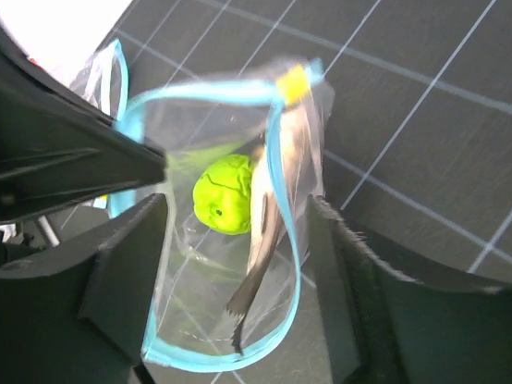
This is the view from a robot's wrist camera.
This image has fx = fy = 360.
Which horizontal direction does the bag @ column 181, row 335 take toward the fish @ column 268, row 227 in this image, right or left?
Right
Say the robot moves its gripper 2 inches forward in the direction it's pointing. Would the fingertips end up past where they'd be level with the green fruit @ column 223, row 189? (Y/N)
N
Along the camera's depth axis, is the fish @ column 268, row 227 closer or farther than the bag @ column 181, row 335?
Closer
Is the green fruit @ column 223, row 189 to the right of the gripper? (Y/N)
N
